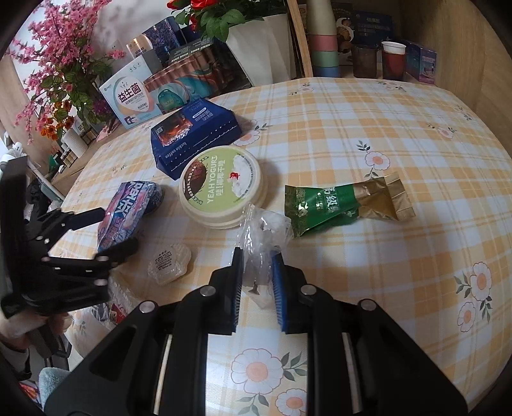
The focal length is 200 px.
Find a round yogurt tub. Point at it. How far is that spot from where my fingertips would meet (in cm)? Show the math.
Where the fingertips would meet: at (258, 259), depth ~ 12.9 cm
Round yogurt tub: at (223, 178), depth ~ 18.0 cm
Ahead = object depth - fingertip depth = 18.0 - 12.9 = 5.1 cm
Right of the fingertips ~ -3.2 cm
Down from the fingertips ~ -6.1 cm
Total distance = sqrt(ahead**2 + right**2 + down**2) = sqrt(5.1**2 + (-3.2)**2 + (-6.1)**2) = 8.6 cm
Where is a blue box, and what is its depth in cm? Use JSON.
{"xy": [203, 124], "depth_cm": 23.9}
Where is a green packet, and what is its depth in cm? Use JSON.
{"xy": [319, 208], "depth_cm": 15.4}
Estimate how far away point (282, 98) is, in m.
0.325
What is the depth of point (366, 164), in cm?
18.7
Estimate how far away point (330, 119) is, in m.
0.251
